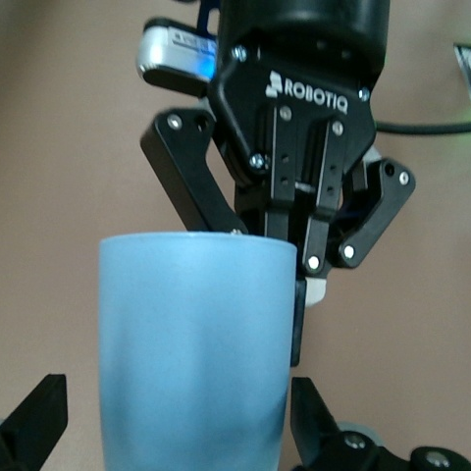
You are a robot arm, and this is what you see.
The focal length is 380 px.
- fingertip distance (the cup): 6 cm.
